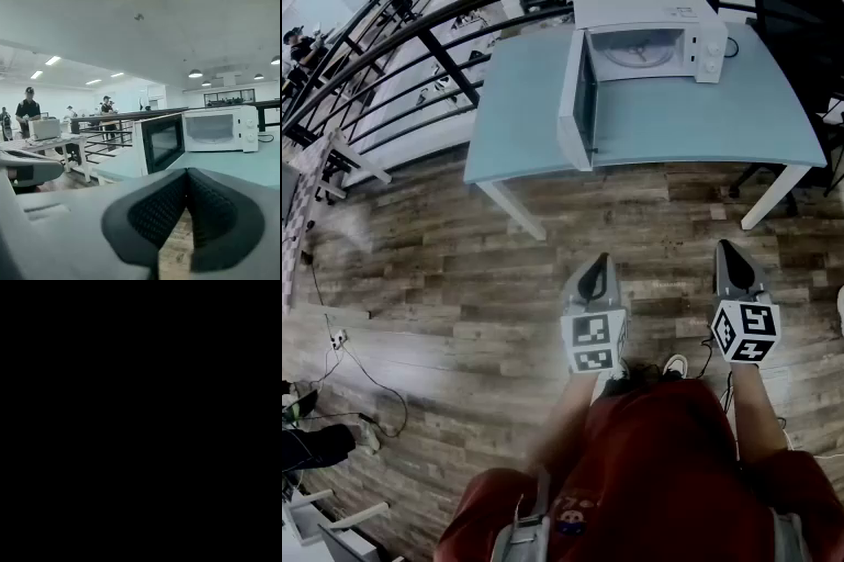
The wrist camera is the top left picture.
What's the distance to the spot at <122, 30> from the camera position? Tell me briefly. The distance between the lens and the spot at <122, 30> is 101.0 inches.
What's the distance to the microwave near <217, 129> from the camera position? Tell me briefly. The distance between the lens and the microwave near <217, 129> is 28.9 inches.
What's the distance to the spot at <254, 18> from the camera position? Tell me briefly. The distance between the lens and the spot at <254, 18> is 57.6 inches.
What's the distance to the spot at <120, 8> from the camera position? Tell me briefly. The distance between the lens and the spot at <120, 8> is 79.4 inches.
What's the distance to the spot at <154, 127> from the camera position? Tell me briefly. The distance between the lens and the spot at <154, 127> is 23.7 inches.
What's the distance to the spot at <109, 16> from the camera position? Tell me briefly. The distance between the lens and the spot at <109, 16> is 84.8 inches.
